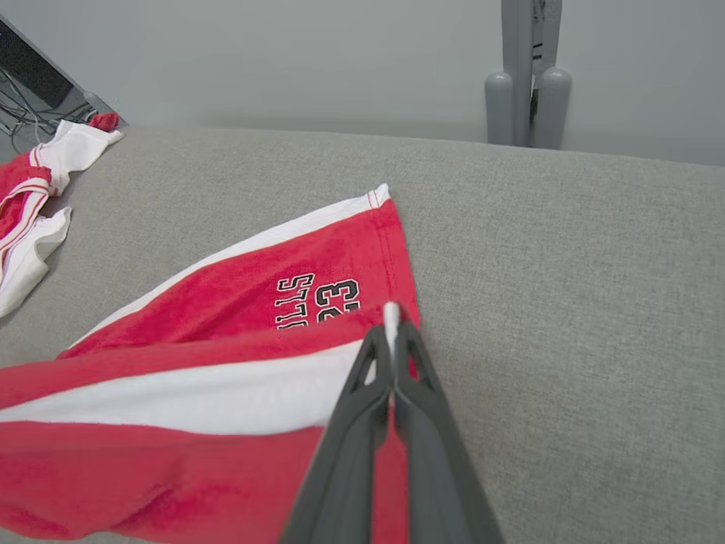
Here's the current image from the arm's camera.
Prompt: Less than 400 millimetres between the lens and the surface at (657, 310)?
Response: Yes.

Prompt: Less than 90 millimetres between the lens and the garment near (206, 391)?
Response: No.

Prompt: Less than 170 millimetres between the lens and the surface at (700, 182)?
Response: No.

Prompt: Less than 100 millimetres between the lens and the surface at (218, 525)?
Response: No.

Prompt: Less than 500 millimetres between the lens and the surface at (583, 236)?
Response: Yes.

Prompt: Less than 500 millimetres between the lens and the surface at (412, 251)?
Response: Yes.

